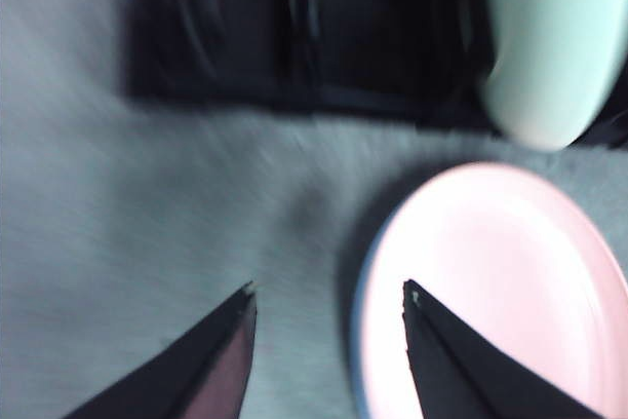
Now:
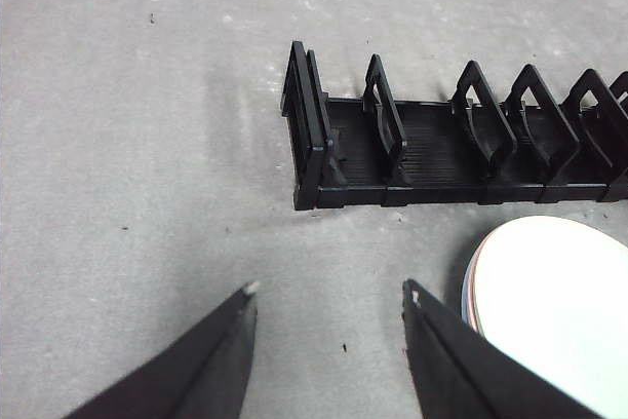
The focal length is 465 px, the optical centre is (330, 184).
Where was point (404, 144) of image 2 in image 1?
[314, 29]
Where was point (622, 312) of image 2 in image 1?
[561, 303]
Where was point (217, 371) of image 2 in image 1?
on the gripper
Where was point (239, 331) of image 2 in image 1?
on the gripper
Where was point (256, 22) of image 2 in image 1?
out of view
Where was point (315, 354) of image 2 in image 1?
[111, 359]
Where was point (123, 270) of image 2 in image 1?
out of view
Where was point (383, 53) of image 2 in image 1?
out of view
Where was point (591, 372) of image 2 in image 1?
hidden
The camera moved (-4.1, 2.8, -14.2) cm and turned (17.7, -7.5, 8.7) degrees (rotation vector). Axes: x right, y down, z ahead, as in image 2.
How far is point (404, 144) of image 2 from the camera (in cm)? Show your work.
Same point in image 1: (314, 29)
Lens distortion: small
Corrected for the turn = (314, 29) rotated by (-17.7, 7.5, -8.7) degrees = (363, 177)
Shift in x = 363 - 404 = -41 px
Pixels from centre = 363 - 330 = 33 px
Depth = (focal length · move right - pixels from centre · move ahead) / shift = (465 · (-4.1) - 33 · (-14.2)) / (-41) = (-1906.5 - (-468.6)) / (-41) = -1437.9 / (-41) = 35.1 cm
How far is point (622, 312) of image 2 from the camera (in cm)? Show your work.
Same point in image 1: (561, 303)
Lens distortion: small
Corrected for the turn = (561, 303) rotated by (-17.7, 7.5, -8.7) degrees = (714, 441)
Shift in y = 441 - 312 = 129 px
Pixels from centre = 441 - 184 = 257 px
Depth = (focal length · move down - pixels from centre · move ahead) / shift = (465 · 2.8 - 257 · (-14.2)) / 129 = (1302 - (-3649.4)) / 129 = 4951.4 / 129 = 38.4 cm
